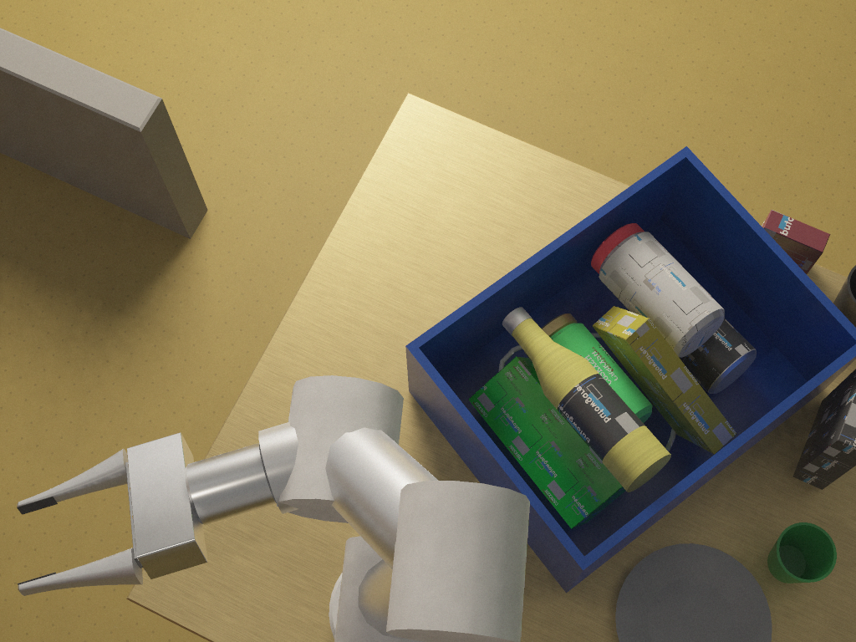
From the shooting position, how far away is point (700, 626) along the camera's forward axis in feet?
4.51

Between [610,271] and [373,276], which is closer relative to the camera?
[610,271]

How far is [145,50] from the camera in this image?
238.6 centimetres

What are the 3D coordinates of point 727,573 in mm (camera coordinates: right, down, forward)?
(340, 286, 1387)

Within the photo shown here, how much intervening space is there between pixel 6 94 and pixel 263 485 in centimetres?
112.5

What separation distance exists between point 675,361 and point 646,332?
4.9 centimetres

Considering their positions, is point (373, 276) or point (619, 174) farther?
point (619, 174)

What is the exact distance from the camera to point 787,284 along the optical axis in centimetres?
137.1

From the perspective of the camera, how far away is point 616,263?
1.39 meters

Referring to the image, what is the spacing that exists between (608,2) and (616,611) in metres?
1.42

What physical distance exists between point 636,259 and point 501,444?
0.27m

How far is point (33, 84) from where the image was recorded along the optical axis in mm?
1895

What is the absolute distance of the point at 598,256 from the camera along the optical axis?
4.603 feet

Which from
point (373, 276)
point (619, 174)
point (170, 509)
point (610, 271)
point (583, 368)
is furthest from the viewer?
point (619, 174)

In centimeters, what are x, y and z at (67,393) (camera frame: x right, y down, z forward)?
(-63.3, 12.7, 214.8)

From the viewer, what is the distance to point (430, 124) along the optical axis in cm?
160.1

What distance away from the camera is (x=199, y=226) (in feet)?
7.40

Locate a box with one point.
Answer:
[546,444]
